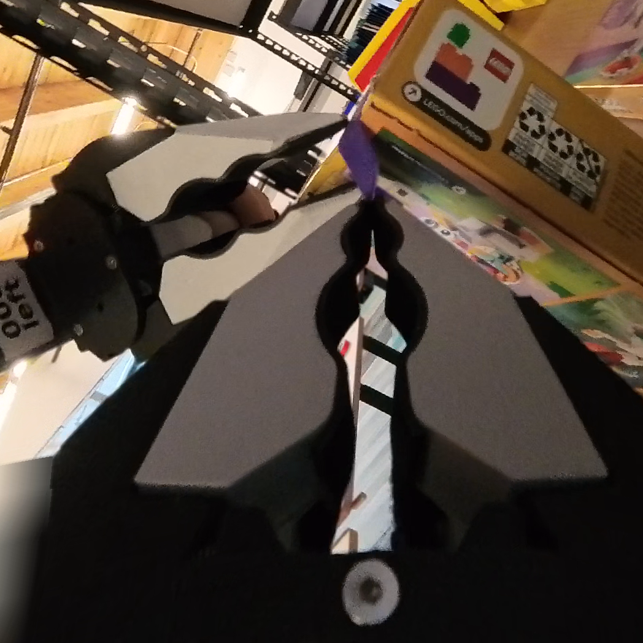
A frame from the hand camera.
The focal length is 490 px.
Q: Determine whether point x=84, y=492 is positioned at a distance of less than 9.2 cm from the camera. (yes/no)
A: Yes
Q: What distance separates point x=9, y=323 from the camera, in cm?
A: 22.0
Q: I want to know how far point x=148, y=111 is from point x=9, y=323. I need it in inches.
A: 10.9
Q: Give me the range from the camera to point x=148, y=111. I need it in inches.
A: 16.8
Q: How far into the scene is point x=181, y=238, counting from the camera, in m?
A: 0.228
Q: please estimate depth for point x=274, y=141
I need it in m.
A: 0.164
